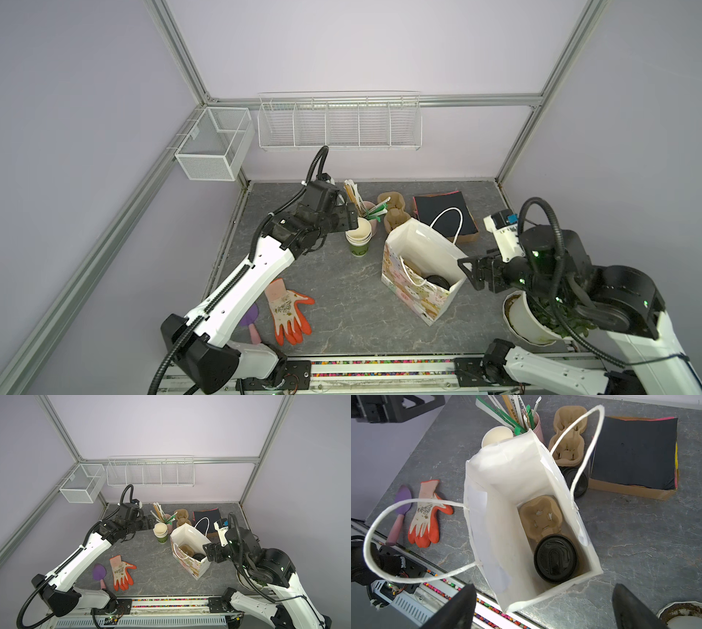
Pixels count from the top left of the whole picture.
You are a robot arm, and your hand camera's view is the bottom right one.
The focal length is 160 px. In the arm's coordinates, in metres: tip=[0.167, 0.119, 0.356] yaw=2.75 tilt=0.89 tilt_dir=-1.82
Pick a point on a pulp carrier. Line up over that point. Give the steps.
Pulp carrier: at (541, 515)
Going straight down, the gripper lands at: (566, 583)
Error right in the image ≈ -0.059 m
Error up in the image ≈ 0.161 m
Image right, in the arm's axes = (cos(yaw), sin(yaw)) = (cos(2.75), sin(2.75)) = (-0.924, 0.382)
Image up, in the arm's axes = (-sin(yaw), cos(yaw)) = (-0.382, -0.924)
Move = error right × image right + error up × image up = -0.059 × (-0.924, 0.382) + 0.161 × (-0.382, -0.924) = (-0.007, -0.171) m
New position = tip + move = (0.167, 0.119) + (-0.007, -0.171) = (0.160, -0.052) m
Length of the move = √((-0.007)² + (-0.171)²) = 0.171 m
Lined up before moving (within 0.02 m)? 0.171 ≥ 0.02, so no
